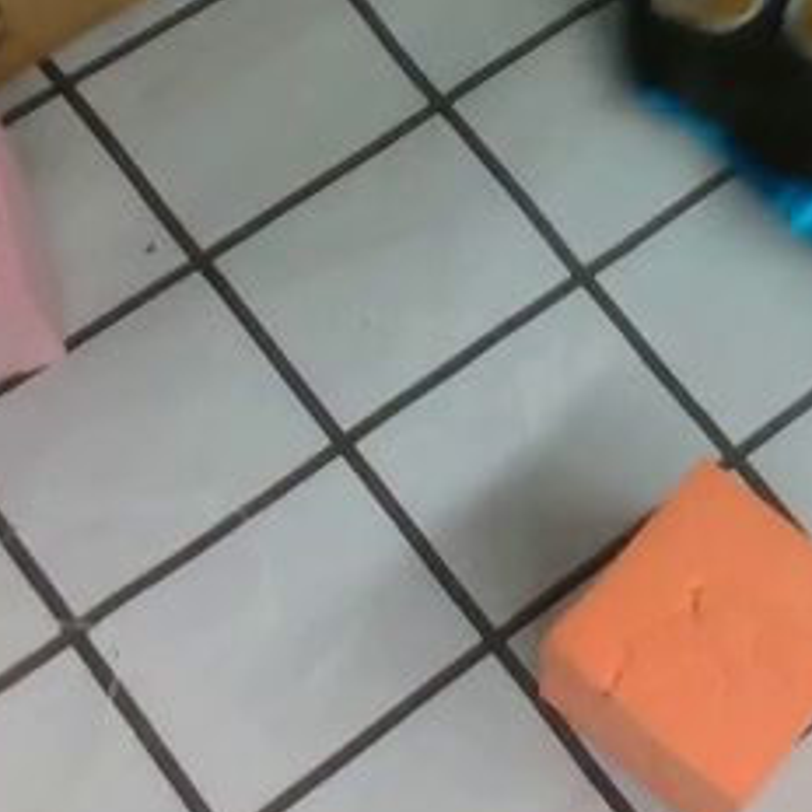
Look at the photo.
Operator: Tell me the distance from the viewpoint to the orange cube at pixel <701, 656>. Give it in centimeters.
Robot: 28.8 cm.
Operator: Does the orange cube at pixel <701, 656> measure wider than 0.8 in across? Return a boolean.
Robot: True
